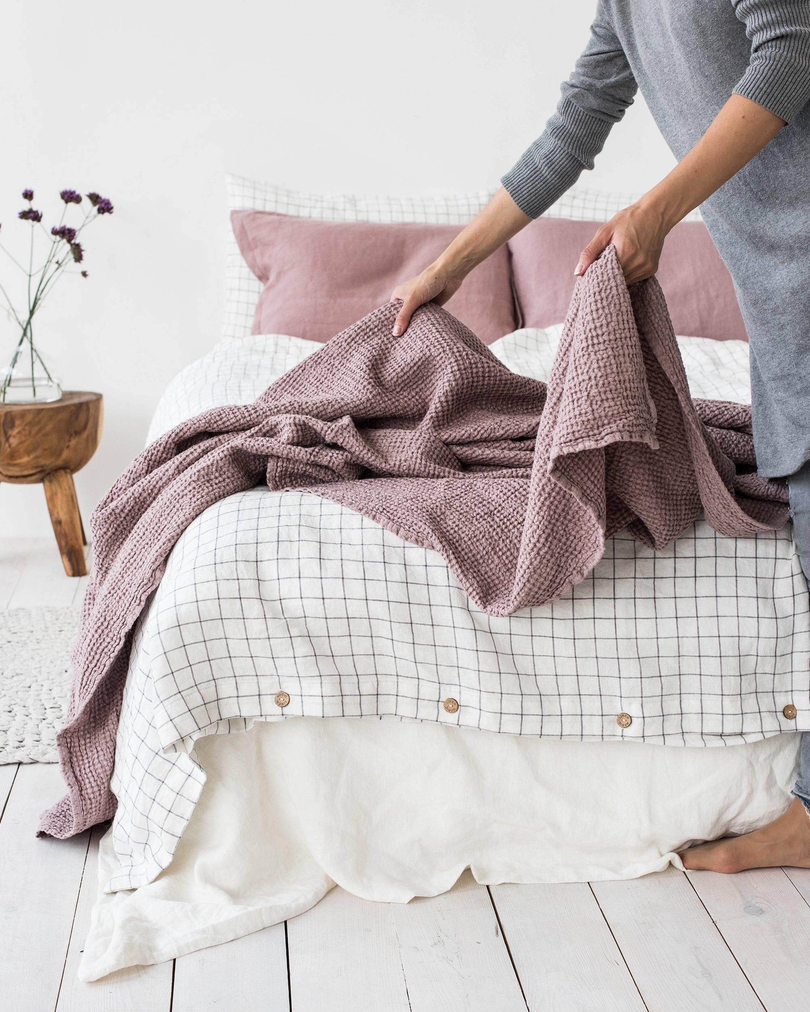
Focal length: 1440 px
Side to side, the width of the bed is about one hundred twenty-eight centimetres.
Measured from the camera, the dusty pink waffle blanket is two hundred seventy-five centimetres away.
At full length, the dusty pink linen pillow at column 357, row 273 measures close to seventy-five centimetres.
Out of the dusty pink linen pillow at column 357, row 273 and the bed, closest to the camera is the bed.
